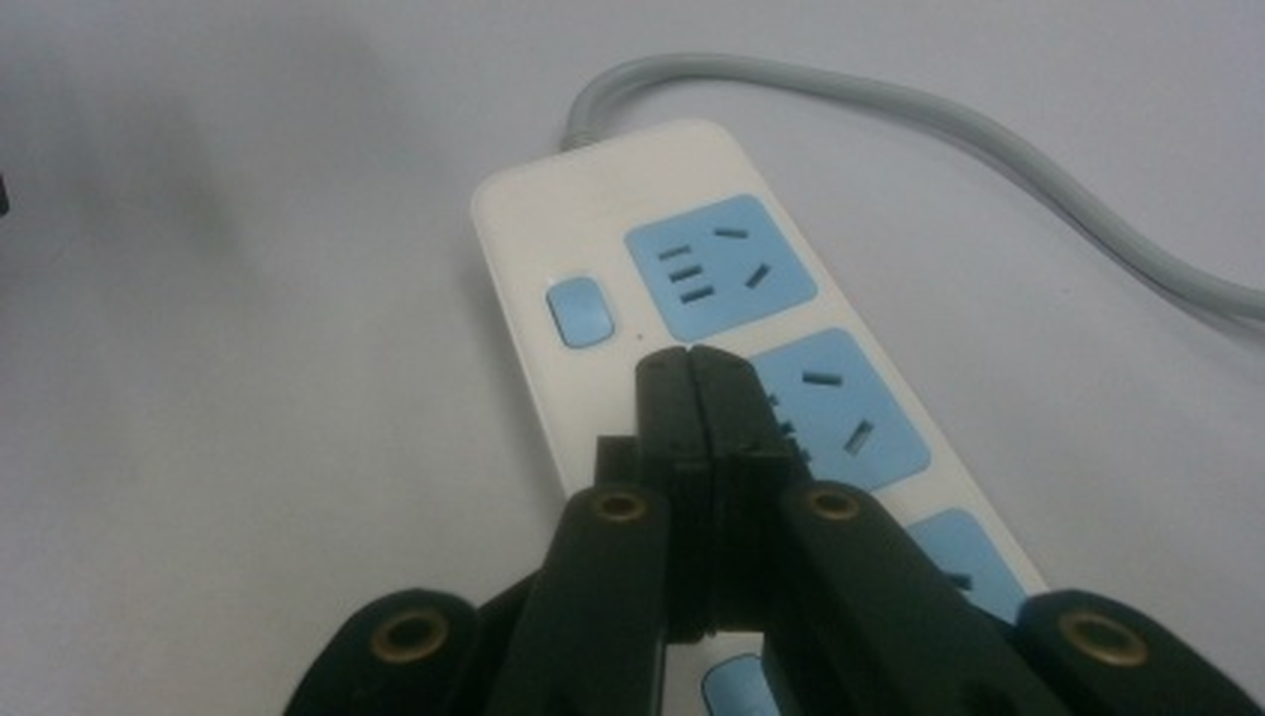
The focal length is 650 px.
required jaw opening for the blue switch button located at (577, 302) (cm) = 1
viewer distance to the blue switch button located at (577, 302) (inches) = 6
